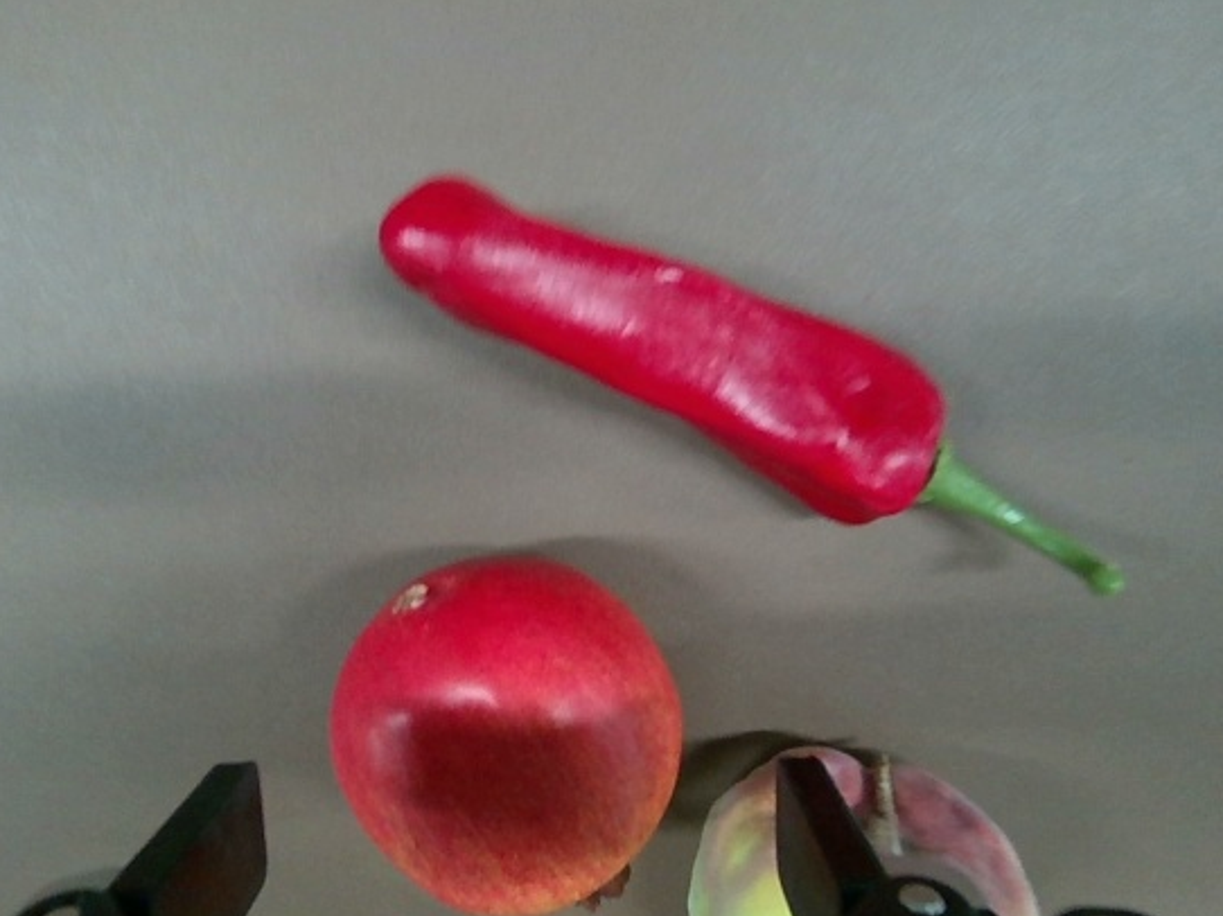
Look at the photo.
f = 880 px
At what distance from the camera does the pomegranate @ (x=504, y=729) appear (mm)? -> It's 166 mm away.
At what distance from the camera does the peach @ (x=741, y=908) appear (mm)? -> It's 188 mm away.
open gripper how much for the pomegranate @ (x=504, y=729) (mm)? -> Approximately 73 mm.
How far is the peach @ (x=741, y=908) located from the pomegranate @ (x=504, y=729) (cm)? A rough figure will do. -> My estimate is 7 cm.
